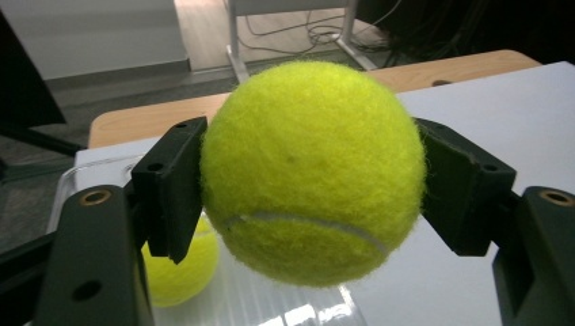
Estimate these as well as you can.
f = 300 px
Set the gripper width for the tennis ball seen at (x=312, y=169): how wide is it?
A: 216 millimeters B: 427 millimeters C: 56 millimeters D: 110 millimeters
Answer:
C: 56 millimeters
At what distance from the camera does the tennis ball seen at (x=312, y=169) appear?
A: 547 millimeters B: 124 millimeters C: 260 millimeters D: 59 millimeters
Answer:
D: 59 millimeters
